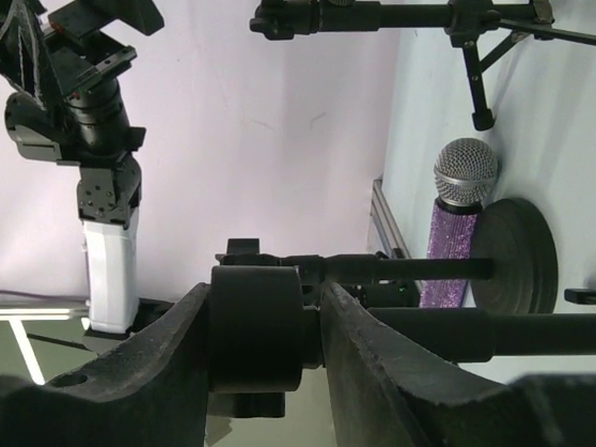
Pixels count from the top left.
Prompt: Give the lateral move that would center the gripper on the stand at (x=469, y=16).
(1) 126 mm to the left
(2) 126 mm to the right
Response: (2) 126 mm to the right

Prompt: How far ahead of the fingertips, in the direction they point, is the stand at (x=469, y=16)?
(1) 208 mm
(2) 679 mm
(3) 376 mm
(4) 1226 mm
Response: (1) 208 mm

